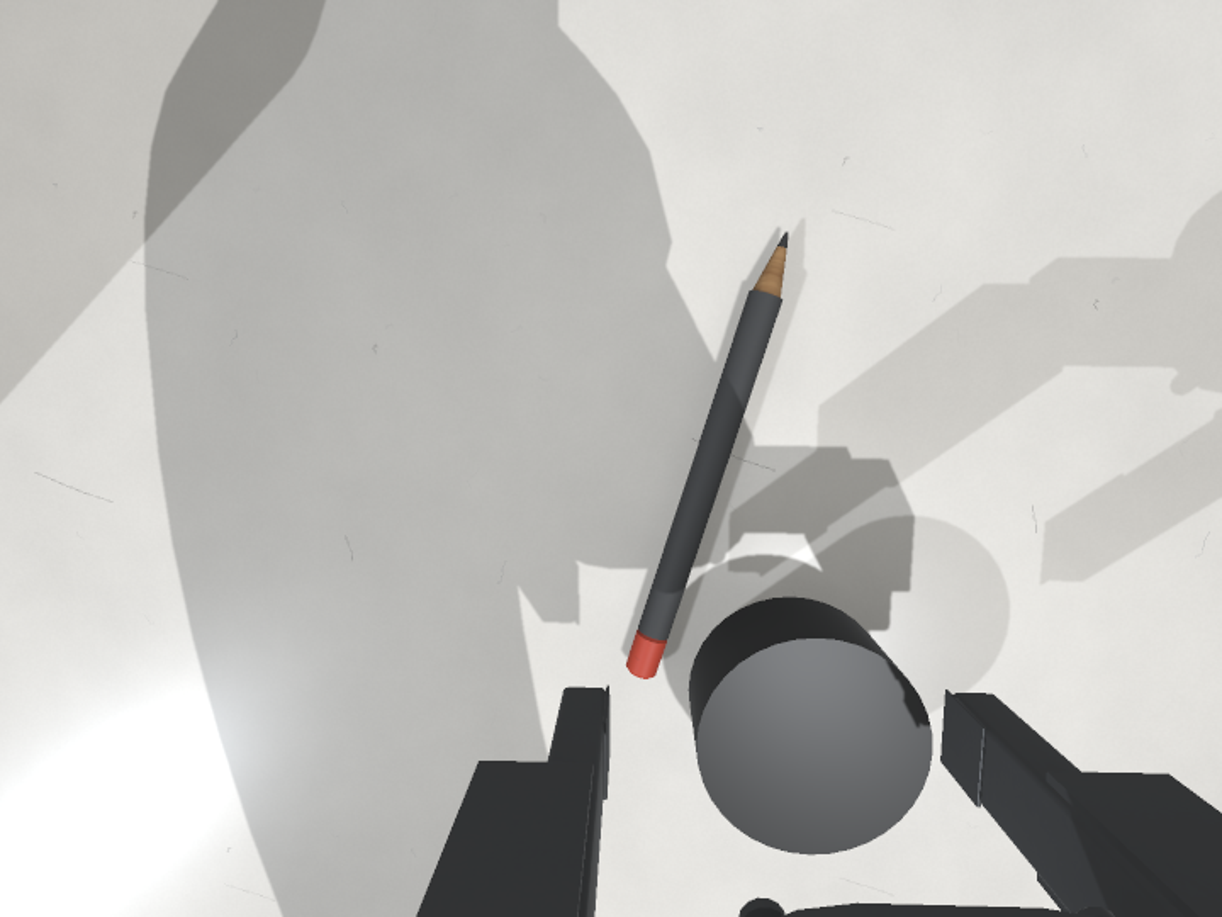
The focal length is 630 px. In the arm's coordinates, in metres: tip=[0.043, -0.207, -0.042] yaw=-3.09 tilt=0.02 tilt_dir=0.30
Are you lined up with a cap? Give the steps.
Cap: at (807, 727)
Going straight down, the gripper lands at: (767, 703)
Error right in the image: about 0.010 m
Error up in the image: about -0.006 m
Image right, in the arm's axes = (cos(yaw), sin(yaw)) = (cos(-3.09), sin(-3.09)) = (-0.999, -0.052)
Image up, in the arm's axes = (-sin(yaw), cos(yaw)) = (0.052, -0.999)
Move = error right * image right + error up * image up = 0.010 * (-0.999, -0.052) + (-0.006) * (0.052, -0.999) = (-0.010, 0.005) m
Target = tip + move = (0.043, -0.207) + (-0.010, 0.005) = (0.033, -0.202) m
Length of the move = sqrt((-0.010)^2 + 0.005^2) = 0.011 m
Lined up (within 0.02 m)? 0.011 < 0.02, so yes
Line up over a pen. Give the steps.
Pen: at (708, 466)
Going straight down, the gripper lands at: (767, 703)
Error right in the image: about -0.012 m
Error up in the image: about 0.052 m
Image right, in the arm's axes = (cos(yaw), sin(yaw)) = (cos(-3.09), sin(-3.09)) = (-0.999, -0.052)
Image up, in the arm's axes = (-sin(yaw), cos(yaw)) = (0.052, -0.999)
Move = error right * image right + error up * image up = -0.012 * (-0.999, -0.052) + 0.052 * (0.052, -0.999) = (0.015, -0.051) m
Target = tip + move = (0.043, -0.207) + (0.015, -0.051) = (0.058, -0.258) m
Length of the move = sqrt(0.015^2 + (-0.051)^2) = 0.053 m
Lined up already (within 0.02 m)? 0.053 >= 0.02, so no
